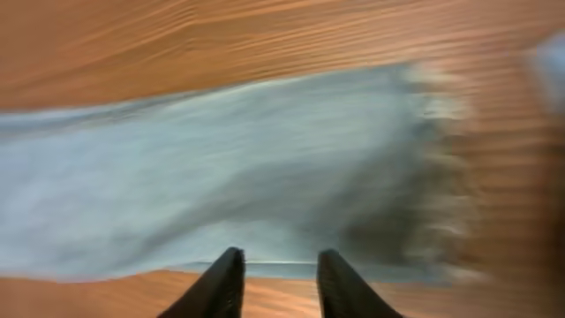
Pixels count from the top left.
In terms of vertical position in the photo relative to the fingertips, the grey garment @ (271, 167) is further up.
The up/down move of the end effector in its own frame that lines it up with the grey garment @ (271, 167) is 2.8 centimeters down.
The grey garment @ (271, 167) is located 13.0 centimeters from the end effector's fingertips.
